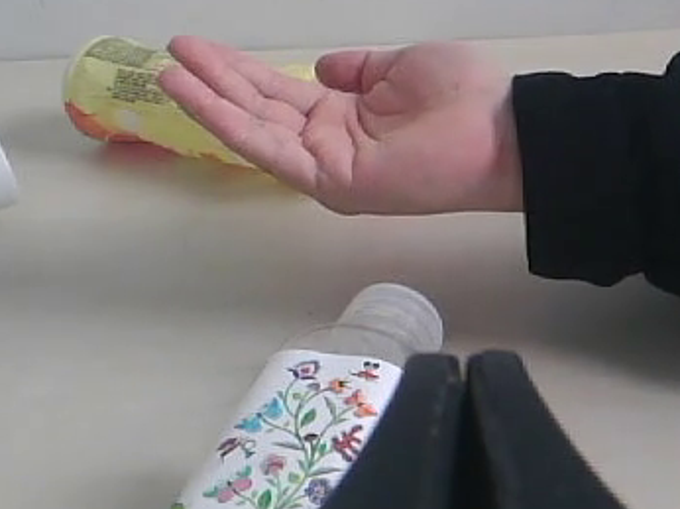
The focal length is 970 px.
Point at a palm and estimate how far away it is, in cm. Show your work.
Pixel: (403, 132)
Edge pixels: (204, 124), (512, 130)
Size in the image = √((512 − 204)² + (130 − 124)²) = 308 px
Actual size ≈ 12.2 cm
Depth = focal length × actual size / size in the image = 970 × 12.2 / 308 = 38.4 cm
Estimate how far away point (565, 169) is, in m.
0.343
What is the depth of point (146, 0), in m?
0.694
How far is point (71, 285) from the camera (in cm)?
47.9
